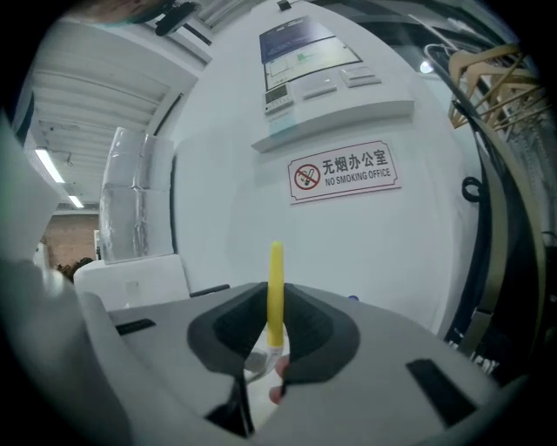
The distance from the camera to the spot at 177,255 is 554 millimetres.
The distance from the camera to the brush at pixel 275,293 is 101 millimetres.
The distance from the camera to the spot at 307,176 is 309 millimetres.
The distance from the camera to the spot at 284,179 is 337 millimetres.
The distance from the camera to the spot at 194,132 is 569 millimetres.
The distance from the camera to the spot at 163,184 is 568 millimetres.
The Euclidean distance from the brush at pixel 275,293 to the spot at 194,132 measures 848 millimetres.
The spot at 358,263 has a depth from the camera of 251 millimetres.
